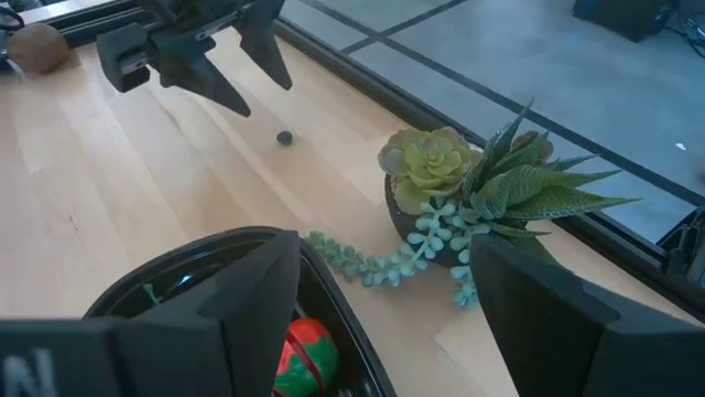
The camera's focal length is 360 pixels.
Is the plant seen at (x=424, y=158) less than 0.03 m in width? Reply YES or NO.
NO

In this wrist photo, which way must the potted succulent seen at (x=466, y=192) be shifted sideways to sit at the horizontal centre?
left

